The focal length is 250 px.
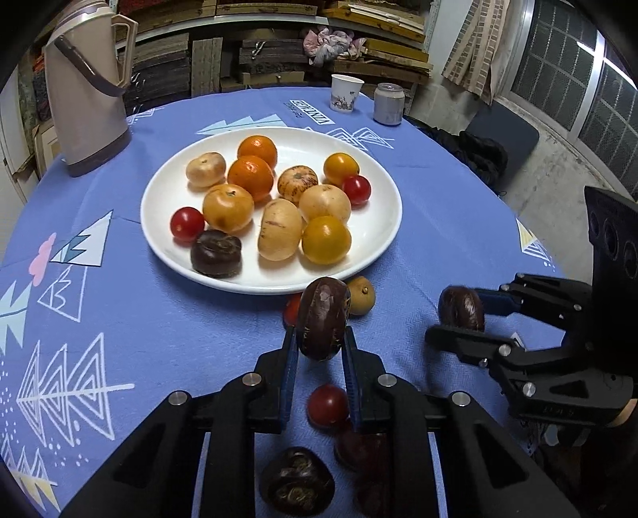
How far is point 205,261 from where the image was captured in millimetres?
155

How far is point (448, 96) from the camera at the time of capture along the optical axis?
45.57 inches

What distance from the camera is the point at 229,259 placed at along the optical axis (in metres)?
0.164

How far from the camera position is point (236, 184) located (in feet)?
0.662

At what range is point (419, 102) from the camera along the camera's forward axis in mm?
1378

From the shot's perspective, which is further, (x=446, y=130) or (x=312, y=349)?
(x=446, y=130)

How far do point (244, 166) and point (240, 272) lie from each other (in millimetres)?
98

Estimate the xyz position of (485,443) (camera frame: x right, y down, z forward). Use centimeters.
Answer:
(4.9, 5.1, 4.6)

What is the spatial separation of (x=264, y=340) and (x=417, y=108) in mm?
1937

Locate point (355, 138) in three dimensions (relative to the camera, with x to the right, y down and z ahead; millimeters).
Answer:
(60, -230, 377)

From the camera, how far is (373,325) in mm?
182

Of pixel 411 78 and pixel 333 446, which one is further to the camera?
pixel 411 78

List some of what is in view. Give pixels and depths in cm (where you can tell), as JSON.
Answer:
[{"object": "white plate", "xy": [371, 239]}, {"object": "dark brown water chestnut", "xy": [323, 319]}, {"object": "tan flask", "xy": [88, 92]}, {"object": "small jar", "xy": [389, 104], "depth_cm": 40.7}, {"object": "paper cup", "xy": [346, 94], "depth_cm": 42.6}]

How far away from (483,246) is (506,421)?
0.209 m

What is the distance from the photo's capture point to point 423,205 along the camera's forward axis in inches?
11.22

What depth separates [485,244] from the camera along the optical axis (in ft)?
0.863

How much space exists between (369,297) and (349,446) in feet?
0.330

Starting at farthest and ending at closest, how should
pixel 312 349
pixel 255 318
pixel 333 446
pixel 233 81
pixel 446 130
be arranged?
pixel 446 130, pixel 233 81, pixel 255 318, pixel 333 446, pixel 312 349
